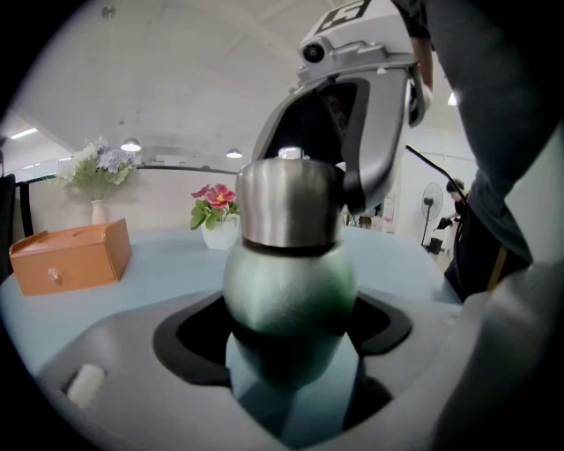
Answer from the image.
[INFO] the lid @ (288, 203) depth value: 2.6 inches
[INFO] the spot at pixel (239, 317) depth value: 3.1 inches
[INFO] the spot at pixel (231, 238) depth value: 11.8 inches
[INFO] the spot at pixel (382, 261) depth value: 10.2 inches
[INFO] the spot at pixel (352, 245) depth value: 14.5 inches
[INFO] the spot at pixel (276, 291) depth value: 2.7 inches
